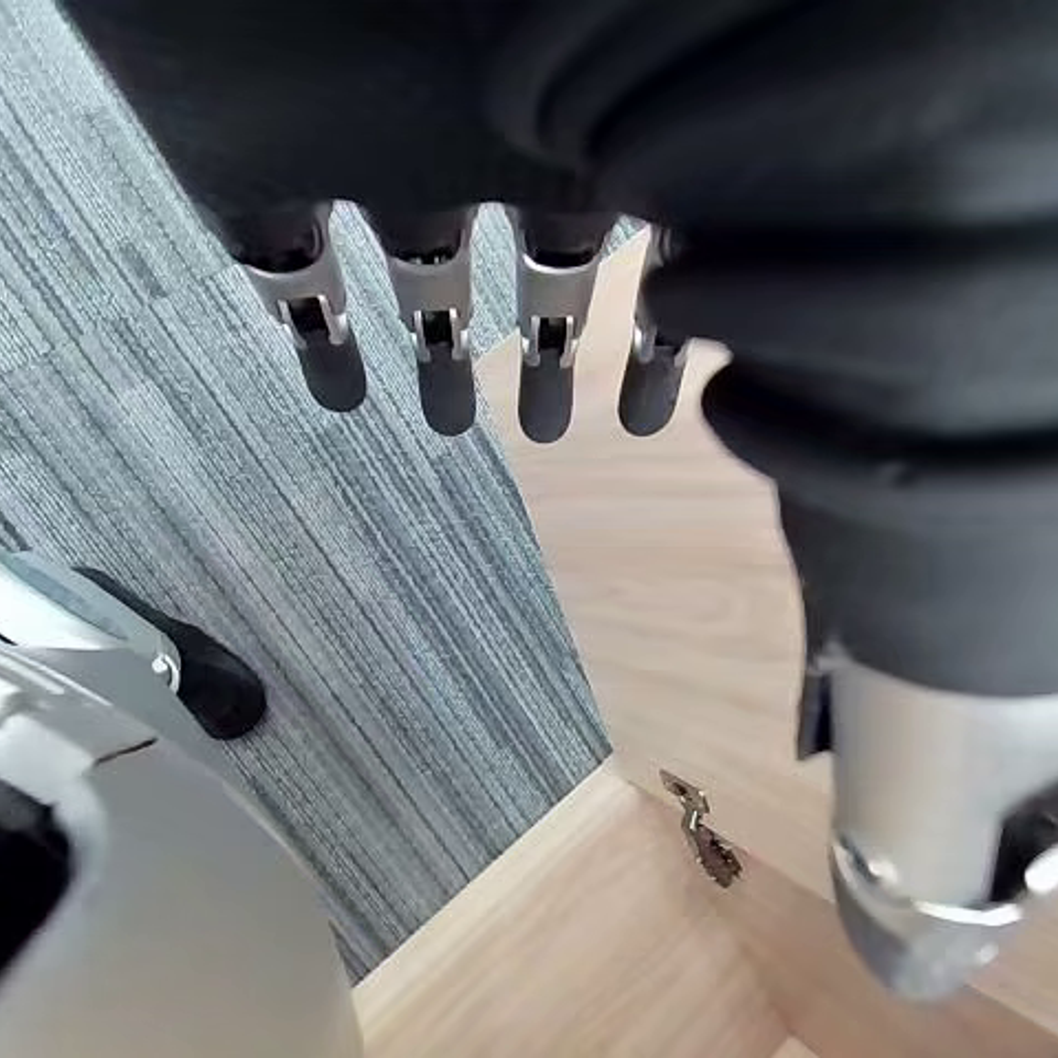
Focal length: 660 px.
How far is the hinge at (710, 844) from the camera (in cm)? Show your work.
Real span: about 10.6 cm
Edges: (673, 774), (731, 885)
Span in the image = sqrt((731 - 673)^2 + (885 - 774)^2) = 125 px
Distance from the camera = focal length * real span / span in the image = 660 * 10.6 / 125 = 56.0 cm
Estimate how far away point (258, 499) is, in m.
0.57
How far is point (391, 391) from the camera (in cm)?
61.6
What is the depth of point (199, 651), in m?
0.55
